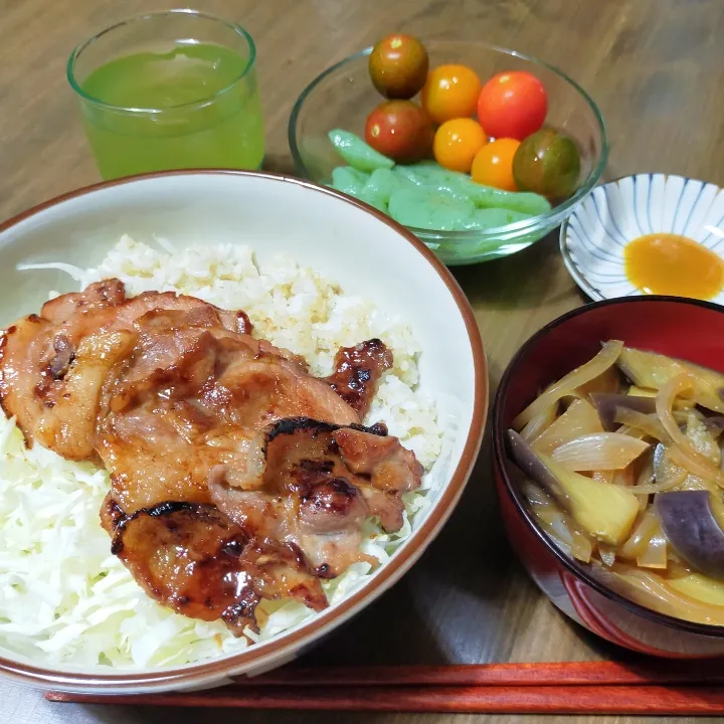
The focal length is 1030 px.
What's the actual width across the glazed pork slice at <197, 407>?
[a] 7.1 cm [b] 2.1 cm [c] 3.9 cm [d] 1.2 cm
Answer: a
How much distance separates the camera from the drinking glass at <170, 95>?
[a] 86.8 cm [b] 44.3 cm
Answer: b
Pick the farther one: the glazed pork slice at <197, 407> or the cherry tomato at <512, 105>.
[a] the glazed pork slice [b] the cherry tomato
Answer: b
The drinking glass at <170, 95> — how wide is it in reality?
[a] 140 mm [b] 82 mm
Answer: b
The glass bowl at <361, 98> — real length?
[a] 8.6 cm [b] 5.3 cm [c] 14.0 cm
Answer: c
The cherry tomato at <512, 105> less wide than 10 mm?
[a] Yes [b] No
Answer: b
